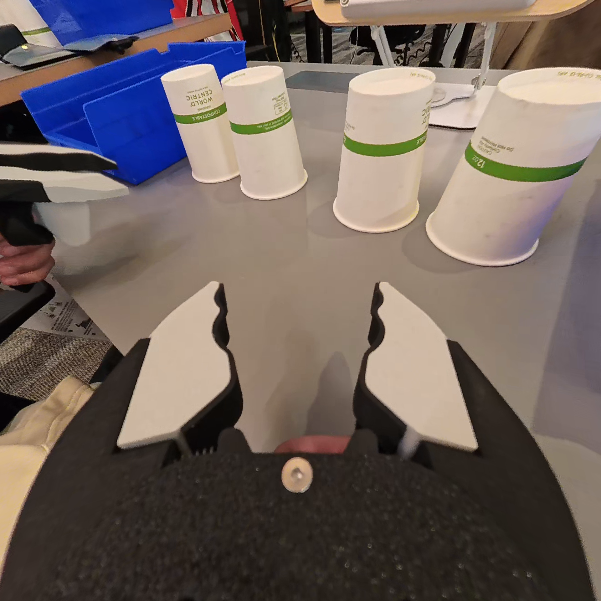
What is the distance between the spot at pixel (233, 598) and the wooden desk at (182, 34), measured point to point? Give it in cm.
101.4
how far away is the wooden desk at (182, 34) from the camera in this shot
Give it in cm.
66.1
How do the spot at pixel (425, 432) and the spot at pixel (90, 184) compare, which is closer to the camera?
spot at pixel (425, 432)
Would you say the spot at pixel (156, 195) or the spot at pixel (589, 123) is farther from the camera?
spot at pixel (156, 195)
I'd like the distance from the camera to the spot at pixel (233, 598). Give it in cm.
3.6
Is the spot at pixel (294, 422) nearer to the camera than the spot at pixel (210, 238), or the other way round?
spot at pixel (294, 422)
